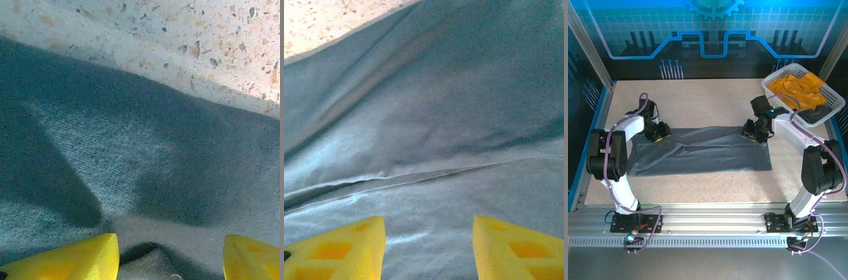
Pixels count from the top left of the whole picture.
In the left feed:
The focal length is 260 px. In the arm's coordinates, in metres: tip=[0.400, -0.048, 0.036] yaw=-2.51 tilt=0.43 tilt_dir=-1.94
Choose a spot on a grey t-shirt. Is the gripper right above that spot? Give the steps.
Grey t-shirt: pixel (187, 180)
Going straight down, the gripper lands at: (157, 227)
Offset right in the image: about 0.013 m
Offset up in the image: about 0.019 m
Image right, in the arm's axes = (cos(yaw), sin(yaw)) = (cos(-2.51), sin(-2.51)) = (-0.807, -0.590)
Image up, in the arm's axes = (-sin(yaw), cos(yaw)) = (0.590, -0.807)
Move = offset right * image right + offset up * image up = 0.013 * (-0.807, -0.590) + 0.019 * (0.590, -0.807) = (0.001, -0.023) m
New position = tip + move = (0.400, -0.048) + (0.001, -0.023) = (0.401, -0.071) m
Distance to move = sqrt(0.001^2 + (-0.023)^2) = 0.023 m
Lined up (within 0.02 m)? 0.023 >= 0.02, so no
